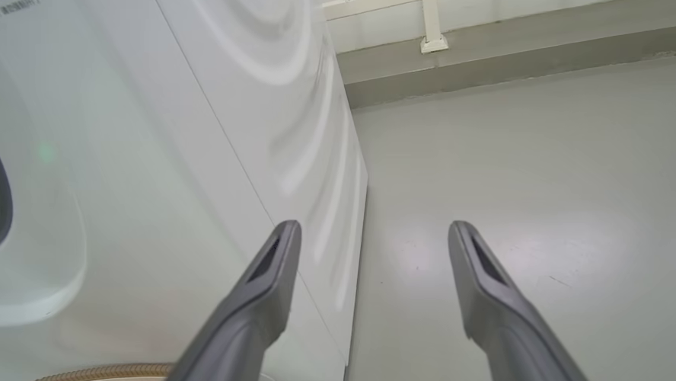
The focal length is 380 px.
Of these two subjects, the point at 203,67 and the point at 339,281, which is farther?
the point at 339,281

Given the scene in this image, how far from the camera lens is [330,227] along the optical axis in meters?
0.482

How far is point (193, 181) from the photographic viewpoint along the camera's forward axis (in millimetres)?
234

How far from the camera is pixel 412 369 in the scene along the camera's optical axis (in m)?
0.463

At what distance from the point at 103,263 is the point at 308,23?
38.0cm

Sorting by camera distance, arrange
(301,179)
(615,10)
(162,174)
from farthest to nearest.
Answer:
(615,10) > (301,179) > (162,174)

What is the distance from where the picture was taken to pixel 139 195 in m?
0.243

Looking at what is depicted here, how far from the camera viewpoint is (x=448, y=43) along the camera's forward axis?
3.566 ft

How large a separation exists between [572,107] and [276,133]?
739mm

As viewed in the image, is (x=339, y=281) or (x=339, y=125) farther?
(x=339, y=125)

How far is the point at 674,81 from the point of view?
76.5 centimetres

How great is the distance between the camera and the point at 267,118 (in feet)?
1.115

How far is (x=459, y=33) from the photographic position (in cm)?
111.9

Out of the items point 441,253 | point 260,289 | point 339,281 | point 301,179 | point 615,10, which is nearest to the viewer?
point 260,289

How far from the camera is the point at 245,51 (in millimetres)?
316

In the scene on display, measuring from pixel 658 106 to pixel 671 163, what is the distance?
7.61 inches

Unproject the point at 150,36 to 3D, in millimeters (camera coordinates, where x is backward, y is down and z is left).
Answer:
(-211, -84, 102)

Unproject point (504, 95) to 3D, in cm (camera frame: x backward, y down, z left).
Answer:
(-91.6, -23.6, -41.2)

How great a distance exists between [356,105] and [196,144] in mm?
874

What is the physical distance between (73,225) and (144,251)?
0.065 m

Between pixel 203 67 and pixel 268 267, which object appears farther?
pixel 203 67

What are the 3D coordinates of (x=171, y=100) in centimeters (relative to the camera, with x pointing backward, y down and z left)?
(-22.1, -5.1, 9.5)

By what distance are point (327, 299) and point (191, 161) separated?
257 millimetres
